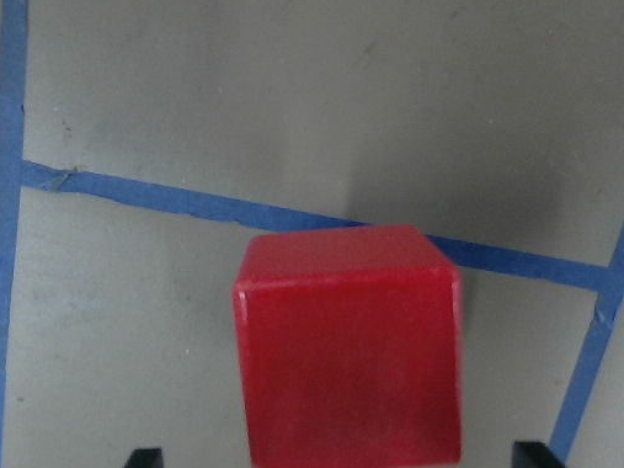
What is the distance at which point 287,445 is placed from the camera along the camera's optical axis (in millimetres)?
135

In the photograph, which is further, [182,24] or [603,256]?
[603,256]

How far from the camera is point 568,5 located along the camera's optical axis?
0.665ft

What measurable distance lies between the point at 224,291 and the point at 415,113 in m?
0.099

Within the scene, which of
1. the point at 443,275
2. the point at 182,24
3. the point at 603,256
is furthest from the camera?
the point at 603,256

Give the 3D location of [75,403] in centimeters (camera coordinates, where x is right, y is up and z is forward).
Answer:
(-9.8, -7.1, 23.3)

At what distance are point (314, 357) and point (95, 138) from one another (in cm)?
12.9

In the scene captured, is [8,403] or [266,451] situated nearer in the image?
[266,451]

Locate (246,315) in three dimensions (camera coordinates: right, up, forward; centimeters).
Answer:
(-1.5, -1.9, 12.8)

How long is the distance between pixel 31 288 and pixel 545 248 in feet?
0.662

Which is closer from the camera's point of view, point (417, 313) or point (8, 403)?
point (417, 313)

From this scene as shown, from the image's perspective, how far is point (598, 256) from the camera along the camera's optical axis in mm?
223

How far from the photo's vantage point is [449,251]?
0.221 meters

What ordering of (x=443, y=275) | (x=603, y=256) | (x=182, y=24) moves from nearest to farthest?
(x=443, y=275) → (x=182, y=24) → (x=603, y=256)

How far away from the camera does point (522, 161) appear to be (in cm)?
21.4

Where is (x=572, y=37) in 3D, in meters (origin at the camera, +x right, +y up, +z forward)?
(0.092, 0.069, 0.205)

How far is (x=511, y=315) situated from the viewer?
0.748ft

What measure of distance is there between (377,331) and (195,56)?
0.126 metres

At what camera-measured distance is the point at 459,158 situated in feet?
0.701

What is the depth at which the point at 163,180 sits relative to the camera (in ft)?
0.698

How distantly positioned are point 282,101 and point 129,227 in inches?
2.96

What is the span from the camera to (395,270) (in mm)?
129

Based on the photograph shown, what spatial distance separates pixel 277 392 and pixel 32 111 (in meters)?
0.145
